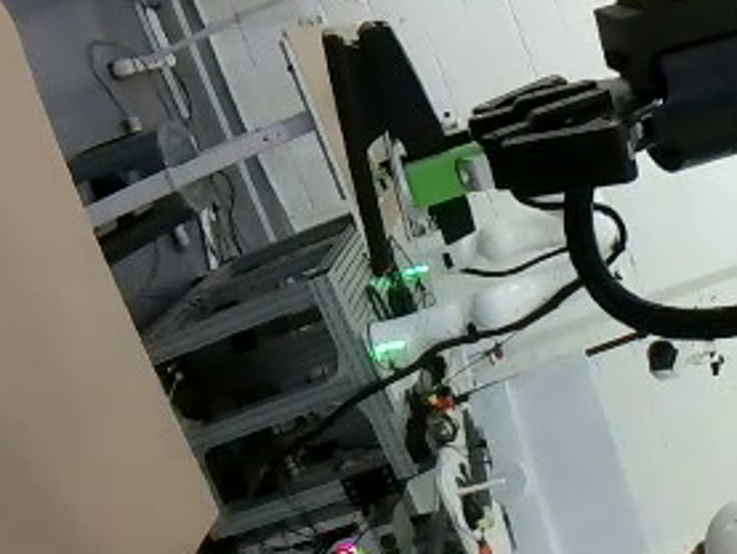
The estimated depth of point (424, 390) from the camera is 2.77 meters.
In camera coordinates, point (267, 17) has a depth of 3.90 meters.
The distance of point (139, 507) from point (6, 536) is about 0.22 meters.
From where the picture was taken, point (139, 507) is about 0.88 meters away.
